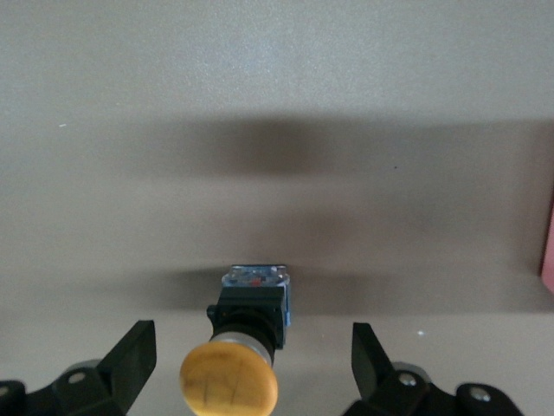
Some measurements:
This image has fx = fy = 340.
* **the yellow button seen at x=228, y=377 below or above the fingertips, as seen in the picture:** below
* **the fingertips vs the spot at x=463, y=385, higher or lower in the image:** higher
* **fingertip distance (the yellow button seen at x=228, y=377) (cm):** 4
